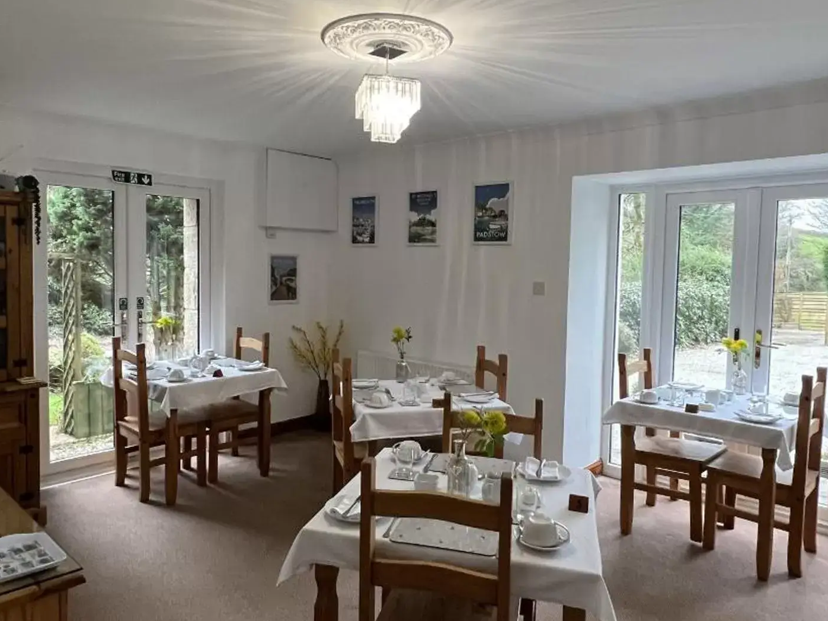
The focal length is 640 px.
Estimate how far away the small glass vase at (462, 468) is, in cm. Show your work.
Opposite edges: (462, 440), (462, 496)
Physical size ≈ 19.2 cm
Size in the image = 496 - 440 = 56 px
Distance = focal length * physical size / size in the image = 640 * 19.2 / 56 = 219.4 cm
